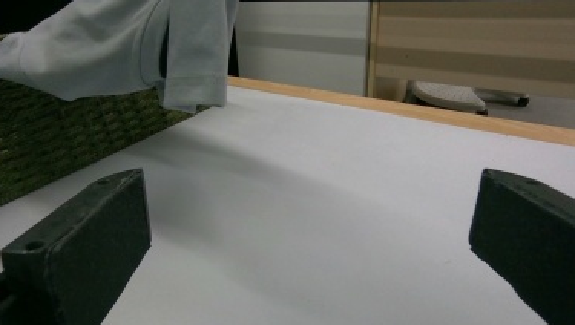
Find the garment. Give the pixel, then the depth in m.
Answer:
(131, 36), 0.229 m

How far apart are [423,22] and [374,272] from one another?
1.337m

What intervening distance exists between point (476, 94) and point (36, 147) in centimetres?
217.5

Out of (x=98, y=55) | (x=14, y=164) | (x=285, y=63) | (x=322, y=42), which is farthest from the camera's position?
(x=285, y=63)

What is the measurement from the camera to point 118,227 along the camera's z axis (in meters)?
0.075

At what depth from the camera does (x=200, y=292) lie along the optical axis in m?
0.216

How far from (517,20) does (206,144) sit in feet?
4.100

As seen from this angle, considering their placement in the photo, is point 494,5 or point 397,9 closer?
point 494,5

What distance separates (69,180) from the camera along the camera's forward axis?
0.346m

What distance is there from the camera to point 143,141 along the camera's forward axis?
41.1 cm

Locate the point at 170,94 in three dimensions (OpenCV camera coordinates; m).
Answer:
(-0.080, -0.047, 0.227)

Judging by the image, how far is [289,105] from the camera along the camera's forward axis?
0.487 meters

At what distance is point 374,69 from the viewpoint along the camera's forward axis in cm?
151.4

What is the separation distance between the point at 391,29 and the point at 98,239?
1.512 metres

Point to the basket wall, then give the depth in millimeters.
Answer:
[23,151], 315 millimeters

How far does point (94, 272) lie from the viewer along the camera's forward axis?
2.63 inches

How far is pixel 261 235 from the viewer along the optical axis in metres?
0.258

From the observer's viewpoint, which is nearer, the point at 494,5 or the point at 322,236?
the point at 322,236

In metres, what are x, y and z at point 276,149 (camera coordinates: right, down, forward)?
(-0.012, -0.015, 0.375)
